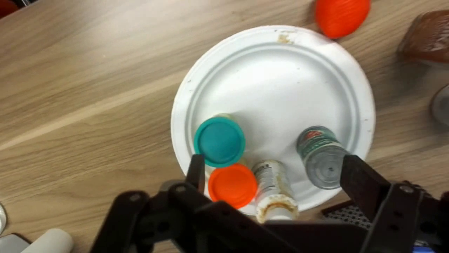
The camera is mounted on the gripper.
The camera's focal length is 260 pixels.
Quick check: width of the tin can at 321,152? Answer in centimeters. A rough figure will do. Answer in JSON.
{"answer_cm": 4}
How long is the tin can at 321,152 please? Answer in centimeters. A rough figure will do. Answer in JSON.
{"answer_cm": 7}
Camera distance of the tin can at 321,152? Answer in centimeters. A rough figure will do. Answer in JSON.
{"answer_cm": 24}
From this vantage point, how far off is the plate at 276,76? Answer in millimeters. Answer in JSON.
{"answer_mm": 279}
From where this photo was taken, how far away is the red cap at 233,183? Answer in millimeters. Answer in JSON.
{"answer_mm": 268}
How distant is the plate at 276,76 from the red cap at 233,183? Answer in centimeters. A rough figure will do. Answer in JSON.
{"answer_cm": 12}
